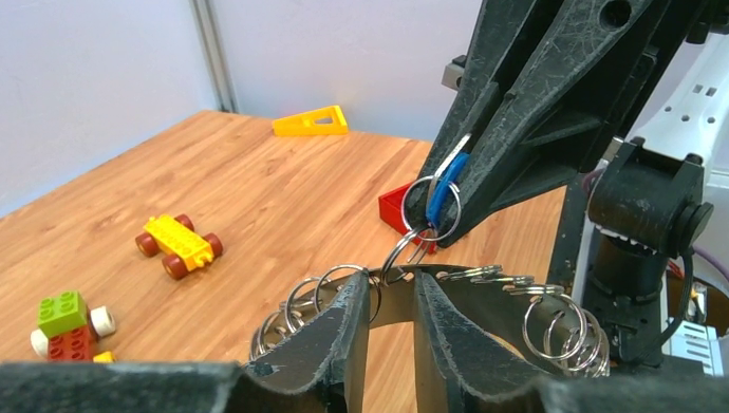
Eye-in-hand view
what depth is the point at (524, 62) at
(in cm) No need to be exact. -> about 14 centimeters
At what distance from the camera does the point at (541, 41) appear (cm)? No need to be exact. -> about 13 centimeters
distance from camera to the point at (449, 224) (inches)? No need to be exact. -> about 5 inches
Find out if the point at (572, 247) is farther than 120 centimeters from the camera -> no
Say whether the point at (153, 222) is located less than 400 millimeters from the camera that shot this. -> no
